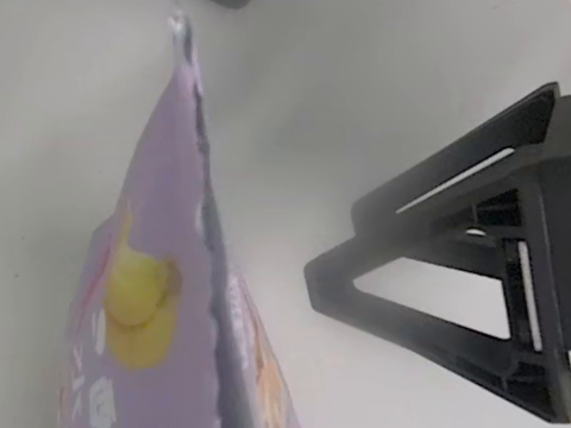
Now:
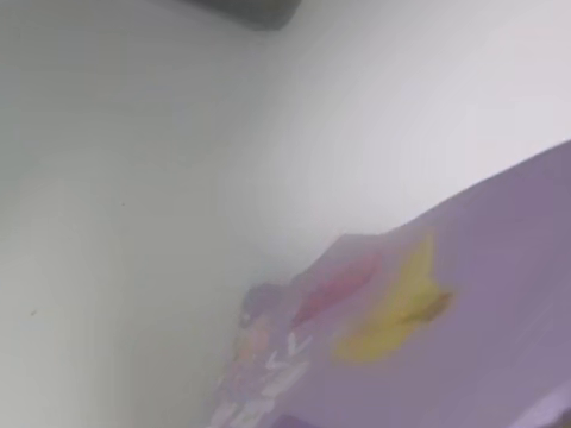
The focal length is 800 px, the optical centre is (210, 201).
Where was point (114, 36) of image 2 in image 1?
[85, 12]
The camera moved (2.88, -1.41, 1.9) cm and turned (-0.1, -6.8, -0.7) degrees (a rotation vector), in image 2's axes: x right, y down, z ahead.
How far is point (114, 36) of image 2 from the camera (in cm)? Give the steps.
In image 1: (85, 12)
Lens distortion: small, but non-square pixels can throw off triangulation
Estimated depth ≈ 34.4 cm
